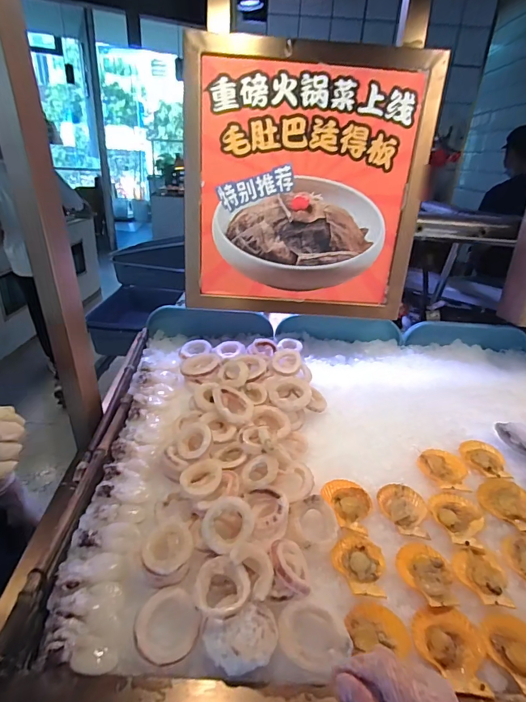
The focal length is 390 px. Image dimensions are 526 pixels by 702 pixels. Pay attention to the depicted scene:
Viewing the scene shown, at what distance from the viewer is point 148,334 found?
764mm

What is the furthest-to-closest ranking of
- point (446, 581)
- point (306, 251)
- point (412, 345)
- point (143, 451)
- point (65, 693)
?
1. point (412, 345)
2. point (306, 251)
3. point (143, 451)
4. point (446, 581)
5. point (65, 693)

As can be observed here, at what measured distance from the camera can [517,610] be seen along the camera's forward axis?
1.371 ft

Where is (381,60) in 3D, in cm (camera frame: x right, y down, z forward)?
(16.3, -40.0, 54.3)

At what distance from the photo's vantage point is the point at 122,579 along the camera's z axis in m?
0.41

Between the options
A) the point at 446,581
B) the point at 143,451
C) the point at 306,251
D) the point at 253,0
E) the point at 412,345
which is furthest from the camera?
the point at 253,0

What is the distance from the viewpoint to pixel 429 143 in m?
0.55

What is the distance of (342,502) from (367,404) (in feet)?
0.66

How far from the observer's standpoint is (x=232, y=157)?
0.56m

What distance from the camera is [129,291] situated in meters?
2.07

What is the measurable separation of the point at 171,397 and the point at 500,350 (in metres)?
0.63

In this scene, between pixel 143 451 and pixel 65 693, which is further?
pixel 143 451

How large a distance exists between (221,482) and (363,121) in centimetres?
52.1

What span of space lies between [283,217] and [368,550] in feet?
1.51

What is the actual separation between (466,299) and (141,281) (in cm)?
159.4

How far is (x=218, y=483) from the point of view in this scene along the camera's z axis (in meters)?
0.48

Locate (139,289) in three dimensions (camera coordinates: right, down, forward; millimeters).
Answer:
(-661, -328, 2101)

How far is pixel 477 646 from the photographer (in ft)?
1.28

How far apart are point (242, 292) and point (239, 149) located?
20.7 cm

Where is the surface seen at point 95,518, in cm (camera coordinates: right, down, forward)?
(-19.8, 19.8, 46.4)

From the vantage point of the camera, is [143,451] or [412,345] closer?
[143,451]

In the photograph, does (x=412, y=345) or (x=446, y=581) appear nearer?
(x=446, y=581)

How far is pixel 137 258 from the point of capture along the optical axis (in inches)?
82.01
